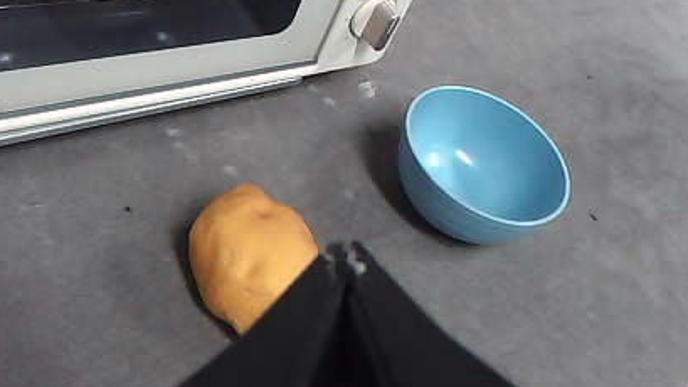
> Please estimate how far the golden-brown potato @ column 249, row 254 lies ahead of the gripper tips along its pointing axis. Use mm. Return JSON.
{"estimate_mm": 238}
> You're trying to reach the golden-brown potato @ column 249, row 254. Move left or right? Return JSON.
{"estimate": "left"}
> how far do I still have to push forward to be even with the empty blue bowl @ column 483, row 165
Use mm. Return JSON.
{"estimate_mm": 407}
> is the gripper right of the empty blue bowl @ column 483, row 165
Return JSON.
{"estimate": false}
